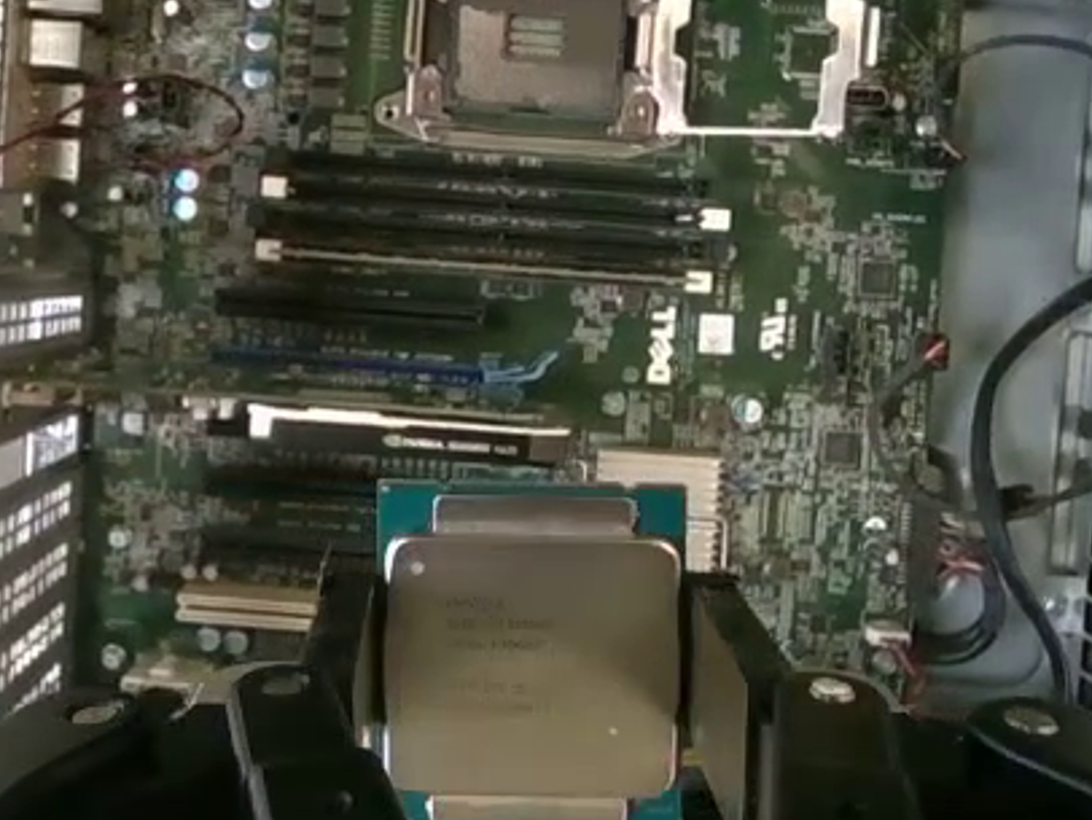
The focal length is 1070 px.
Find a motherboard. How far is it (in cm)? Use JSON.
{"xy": [520, 151], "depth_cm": 35.7}
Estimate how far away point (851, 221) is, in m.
0.360
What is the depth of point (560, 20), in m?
0.355
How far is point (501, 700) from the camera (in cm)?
15.6
